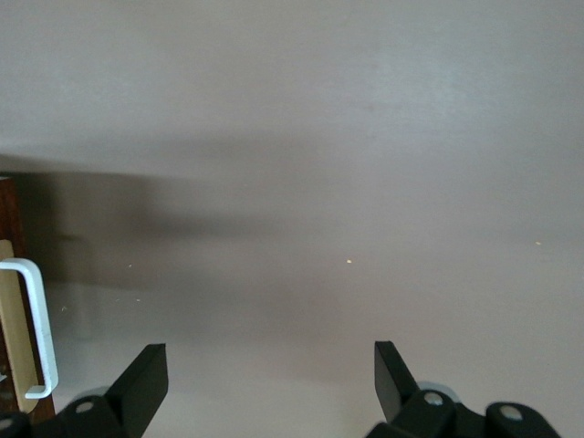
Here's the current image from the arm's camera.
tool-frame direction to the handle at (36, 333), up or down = Down
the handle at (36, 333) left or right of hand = Left
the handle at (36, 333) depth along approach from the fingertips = 20.6 cm
